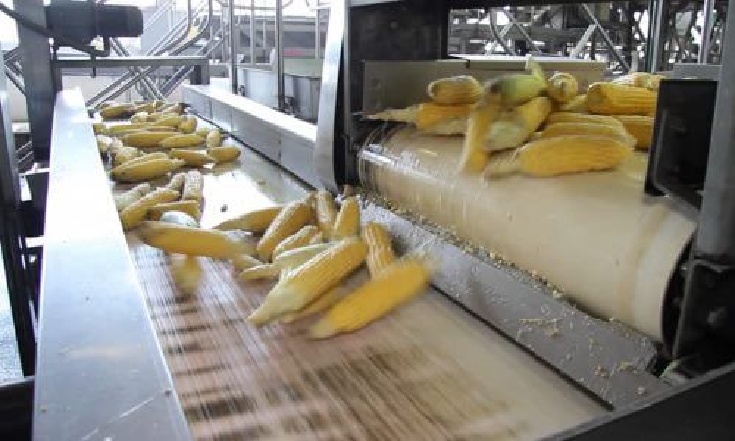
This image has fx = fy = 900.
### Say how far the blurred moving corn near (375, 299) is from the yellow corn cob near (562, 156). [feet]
The 3D distance between the blurred moving corn near (375, 299) and the yellow corn cob near (562, 156) comes to 1.1 ft.

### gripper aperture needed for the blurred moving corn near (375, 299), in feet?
The span of the blurred moving corn near (375, 299) from edge to edge is 0.2 ft.

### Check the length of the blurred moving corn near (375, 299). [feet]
Physically, the blurred moving corn near (375, 299) is about 0.7 ft in length.

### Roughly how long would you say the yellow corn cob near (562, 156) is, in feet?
Taking its longest dimension, the yellow corn cob near (562, 156) measures about 0.7 ft.

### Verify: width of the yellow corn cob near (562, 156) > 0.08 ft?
Yes.

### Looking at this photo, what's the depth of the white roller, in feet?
Along the camera's viewing axis, the white roller is 3.9 ft out.

